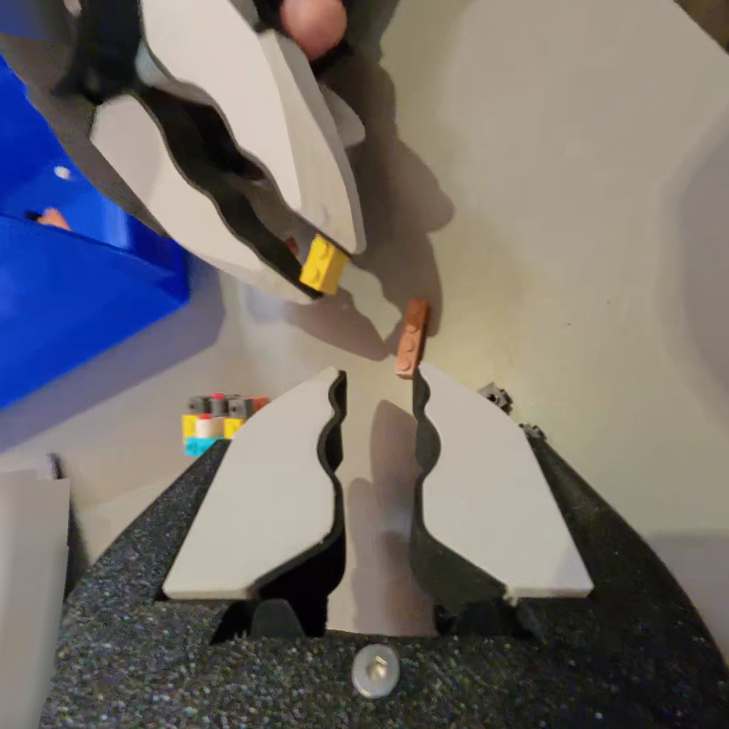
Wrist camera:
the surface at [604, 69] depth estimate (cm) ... 17.0
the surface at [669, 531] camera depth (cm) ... 11.7
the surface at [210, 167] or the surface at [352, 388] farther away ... surface at [352, 388]
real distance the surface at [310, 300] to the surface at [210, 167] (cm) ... 5.7
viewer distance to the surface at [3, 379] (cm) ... 24.7
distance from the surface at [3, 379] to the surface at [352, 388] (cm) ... 22.1
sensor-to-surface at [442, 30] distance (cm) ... 21.2
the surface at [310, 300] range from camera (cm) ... 14.0
